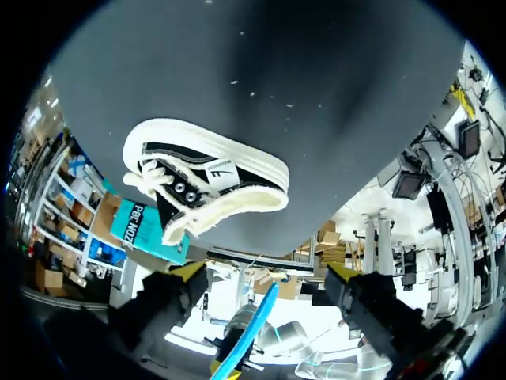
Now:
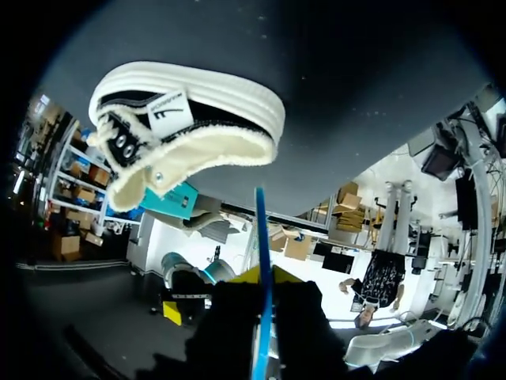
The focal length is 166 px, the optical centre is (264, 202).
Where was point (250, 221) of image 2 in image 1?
[236, 267]
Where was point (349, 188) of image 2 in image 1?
[327, 226]
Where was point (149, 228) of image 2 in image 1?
[132, 275]
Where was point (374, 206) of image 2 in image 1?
[353, 239]
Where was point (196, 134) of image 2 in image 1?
[242, 191]
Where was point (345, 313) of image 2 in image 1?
[345, 343]
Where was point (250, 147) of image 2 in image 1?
[270, 199]
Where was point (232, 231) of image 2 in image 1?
[216, 279]
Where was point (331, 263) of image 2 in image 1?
[320, 299]
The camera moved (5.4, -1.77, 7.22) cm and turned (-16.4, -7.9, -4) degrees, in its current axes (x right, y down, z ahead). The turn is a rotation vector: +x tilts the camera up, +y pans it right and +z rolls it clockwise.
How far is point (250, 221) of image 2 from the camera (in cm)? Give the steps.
Match in image 1: (236, 267)
Lens distortion: small
Corrected for the turn = (236, 267) rotated by (16.4, 7.9, 4) degrees = (258, 215)
Parallax in x = 258 - 250 = 8 px, too small to triangulate
Estimated depth ≈ 153.2 cm
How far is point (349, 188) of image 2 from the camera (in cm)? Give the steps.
Match in image 1: (327, 226)
Lens distortion: too large to triangulate
Estimated depth ≈ 178.2 cm
